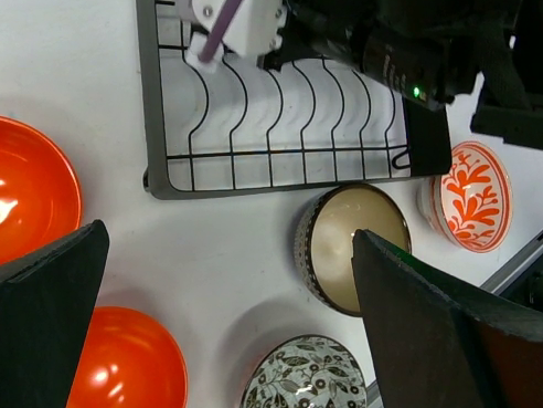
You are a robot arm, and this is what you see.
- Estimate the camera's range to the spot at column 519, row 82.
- The depth is 219 mm.
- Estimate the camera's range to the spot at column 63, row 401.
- The depth is 116 mm.
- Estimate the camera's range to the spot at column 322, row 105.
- The depth is 414 mm.
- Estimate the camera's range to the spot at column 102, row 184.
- The depth is 325 mm.
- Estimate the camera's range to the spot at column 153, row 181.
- The depth is 313 mm.
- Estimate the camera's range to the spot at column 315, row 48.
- The depth is 295 mm.
